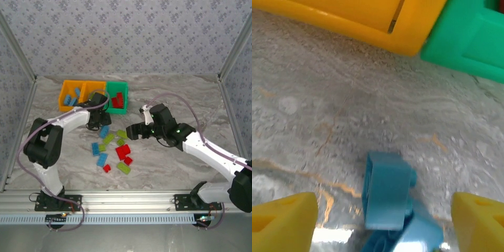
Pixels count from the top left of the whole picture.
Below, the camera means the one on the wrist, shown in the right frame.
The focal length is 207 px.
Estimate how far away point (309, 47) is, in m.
0.117
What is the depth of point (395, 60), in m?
0.125
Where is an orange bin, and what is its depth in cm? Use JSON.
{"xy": [342, 21], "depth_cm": 8.7}
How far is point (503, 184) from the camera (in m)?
0.143
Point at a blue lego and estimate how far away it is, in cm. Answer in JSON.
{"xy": [388, 186], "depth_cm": 9.8}
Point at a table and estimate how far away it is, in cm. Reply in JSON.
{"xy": [289, 105], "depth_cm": 11.9}
